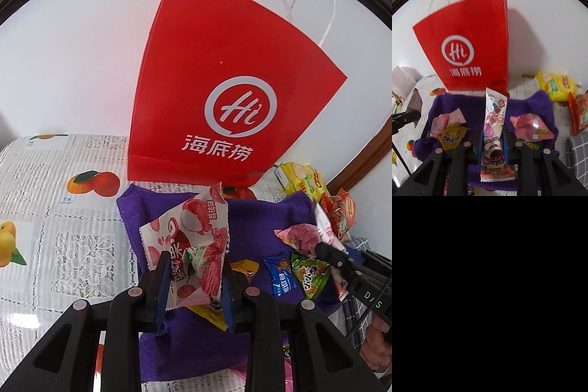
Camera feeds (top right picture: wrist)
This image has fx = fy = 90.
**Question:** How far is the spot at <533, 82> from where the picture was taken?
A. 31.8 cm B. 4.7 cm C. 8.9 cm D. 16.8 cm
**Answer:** A

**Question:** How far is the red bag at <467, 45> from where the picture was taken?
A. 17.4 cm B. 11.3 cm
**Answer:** A

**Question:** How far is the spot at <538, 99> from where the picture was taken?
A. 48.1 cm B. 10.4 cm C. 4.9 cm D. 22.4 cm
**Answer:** D

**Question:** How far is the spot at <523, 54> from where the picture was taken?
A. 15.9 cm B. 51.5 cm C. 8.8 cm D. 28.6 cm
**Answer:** D

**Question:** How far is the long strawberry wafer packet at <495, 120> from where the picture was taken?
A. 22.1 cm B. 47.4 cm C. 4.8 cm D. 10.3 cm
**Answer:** D

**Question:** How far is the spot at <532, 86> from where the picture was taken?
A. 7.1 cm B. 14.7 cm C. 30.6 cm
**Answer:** C

